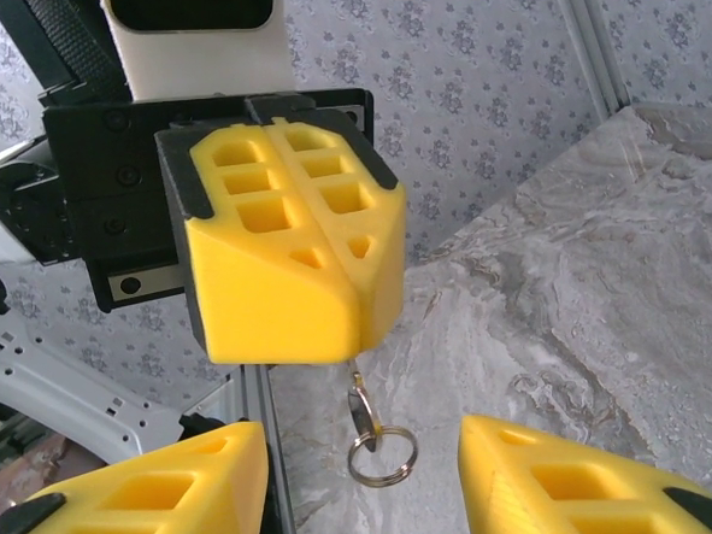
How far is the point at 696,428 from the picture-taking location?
1.138 feet

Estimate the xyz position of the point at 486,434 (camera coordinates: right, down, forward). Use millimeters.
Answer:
(22, 29, 80)

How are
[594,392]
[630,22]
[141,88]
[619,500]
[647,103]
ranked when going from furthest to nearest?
[647,103] > [630,22] > [594,392] > [141,88] > [619,500]

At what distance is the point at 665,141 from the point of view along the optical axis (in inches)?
24.03

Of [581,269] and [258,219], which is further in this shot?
[581,269]

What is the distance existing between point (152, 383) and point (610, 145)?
2.610ft

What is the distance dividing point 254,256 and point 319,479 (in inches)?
19.45

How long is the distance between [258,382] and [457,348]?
0.33 metres

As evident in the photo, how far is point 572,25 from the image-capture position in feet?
2.36

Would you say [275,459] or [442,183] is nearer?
[275,459]

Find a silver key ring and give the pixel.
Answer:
[382, 455]

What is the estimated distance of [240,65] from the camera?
136 mm

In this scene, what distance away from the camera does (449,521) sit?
15.77 inches

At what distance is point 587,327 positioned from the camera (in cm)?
46.7

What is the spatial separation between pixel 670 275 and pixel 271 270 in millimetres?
494

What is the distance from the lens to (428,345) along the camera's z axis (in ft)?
1.89

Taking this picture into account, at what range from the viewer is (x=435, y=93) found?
2.321 feet

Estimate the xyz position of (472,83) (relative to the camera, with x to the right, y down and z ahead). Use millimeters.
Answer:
(180, -282, 717)
